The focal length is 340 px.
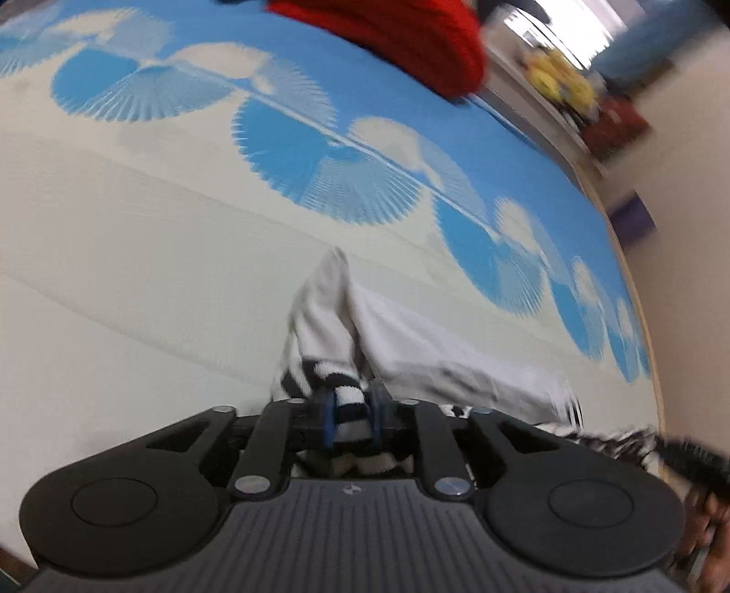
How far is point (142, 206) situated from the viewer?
9.04 inches

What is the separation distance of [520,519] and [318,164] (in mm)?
374

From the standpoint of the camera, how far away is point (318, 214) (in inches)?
12.76

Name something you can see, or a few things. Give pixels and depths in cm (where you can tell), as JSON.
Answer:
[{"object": "striped garment", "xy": [347, 402]}, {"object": "bed", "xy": [137, 283], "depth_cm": 20.8}]

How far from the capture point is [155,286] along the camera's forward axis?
8.45 inches

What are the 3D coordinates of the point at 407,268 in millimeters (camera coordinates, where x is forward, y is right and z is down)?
(352, 50, -37)

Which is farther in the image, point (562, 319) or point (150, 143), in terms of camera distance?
point (562, 319)

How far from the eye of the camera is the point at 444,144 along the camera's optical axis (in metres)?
0.561

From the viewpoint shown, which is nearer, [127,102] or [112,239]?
[112,239]

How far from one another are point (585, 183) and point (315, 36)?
128.4 centimetres

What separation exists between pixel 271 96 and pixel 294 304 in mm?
297

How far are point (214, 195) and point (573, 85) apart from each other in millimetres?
1529

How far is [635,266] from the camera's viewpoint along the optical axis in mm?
1197

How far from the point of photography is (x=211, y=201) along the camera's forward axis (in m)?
0.267

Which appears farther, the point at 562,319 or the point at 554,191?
the point at 554,191

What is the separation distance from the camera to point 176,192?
0.252m

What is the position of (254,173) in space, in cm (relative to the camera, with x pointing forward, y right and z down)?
(30.5, -10.3, -12.8)

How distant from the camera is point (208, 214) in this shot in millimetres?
261
